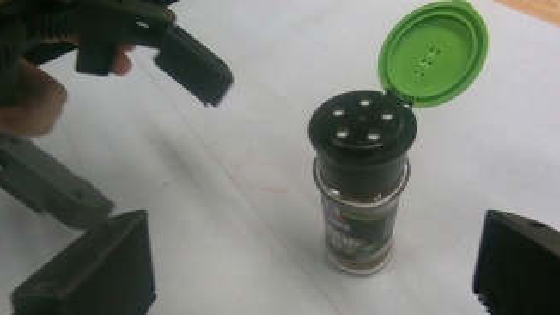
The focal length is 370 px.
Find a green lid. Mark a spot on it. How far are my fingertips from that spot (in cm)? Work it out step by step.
Where the fingertips would meet: pixel (309, 228), depth ≈ 11.2 cm
Green lid: pixel (435, 45), depth ≈ 14.4 cm
Forward = object depth − fingertip depth = 14.4 − 11.2 = 3.2 cm
Right of the fingertips ≈ 5.2 cm
Down from the fingertips ≈ -6.9 cm
Straight-line distance = √(forward² + right² + down²) = √(3.2² + 5.2² + (-6.9)²) = 9.2 cm
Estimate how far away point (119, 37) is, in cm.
17.8
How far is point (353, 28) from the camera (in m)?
0.351
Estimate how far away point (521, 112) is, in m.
0.264
